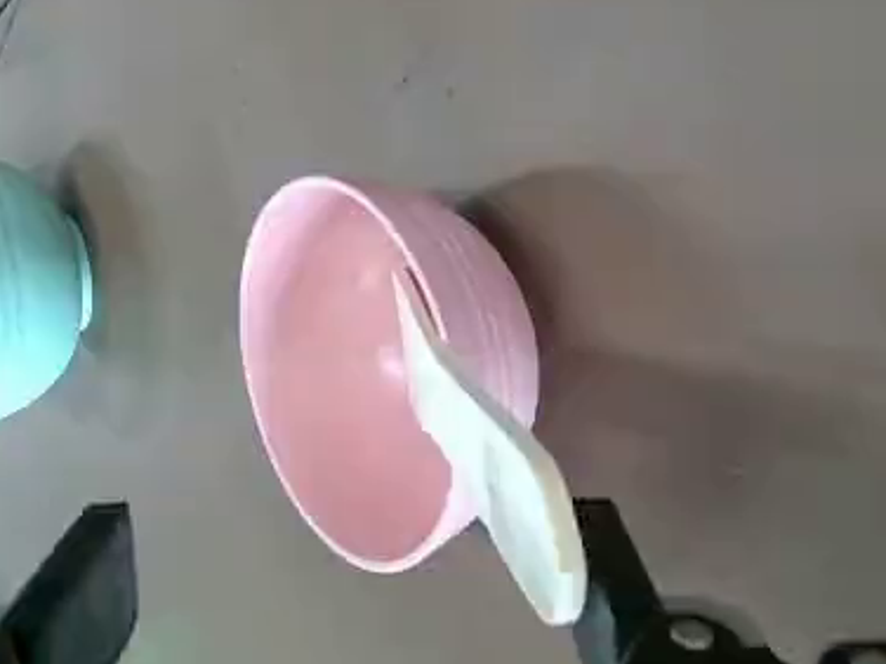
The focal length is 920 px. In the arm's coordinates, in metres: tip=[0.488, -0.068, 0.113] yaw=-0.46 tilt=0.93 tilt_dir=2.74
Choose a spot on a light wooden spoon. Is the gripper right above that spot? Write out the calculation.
Light wooden spoon: pixel (486, 455)
Spot straight below the gripper: (487, 471)
Gap right in the picture ≈ 0.007 m
Gap up in the picture ≈ 0.007 m
Picture right, in the arm's axes = (cos(yaw), sin(yaw)) = (cos(-0.46), sin(-0.46)) = (0.896, -0.444)
Picture up, in the arm's axes = (-sin(yaw), cos(yaw)) = (0.444, 0.896)
Move = gap right × picture right + gap up × picture up = 0.007 × (0.896, -0.444) + 0.007 × (0.444, 0.896) = (0.009, 0.003) m
Goal = tip + move = (0.488, -0.068) + (0.009, 0.003) = (0.497, -0.065) m
Distance to move = √(0.009² + 0.003²) = 0.009 m
Lined up (within 0.02 m)? 0.009 < 0.02, so yes
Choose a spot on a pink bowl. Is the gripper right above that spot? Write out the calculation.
Pink bowl: pixel (359, 373)
Spot straight below the gripper: (487, 471)
Gap right in the picture ≈ -0.140 m
Gap up in the picture ≈ -0.035 m (measured in the arm's xy plane; from this camera angle, the point appears above the landing spot)
Picture right, in the arm's axes = (cos(yaw), sin(yaw)) = (cos(-0.46), sin(-0.46)) = (0.896, -0.444)
Picture up, in the arm's axes = (-sin(yaw), cos(yaw)) = (0.444, 0.896)
Move = gap right × picture right + gap up × picture up = -0.140 × (0.896, -0.444) + (-0.035) × (0.444, 0.896) = (-0.141, 0.031) m
Goal = tip + move = (0.488, -0.068) + (-0.141, 0.031) = (0.347, -0.037) m
Distance to move = √((-0.141)² + 0.031²) = 0.144 m
Lined up (within 0.02 m)? 0.144 ≥ 0.02, so no
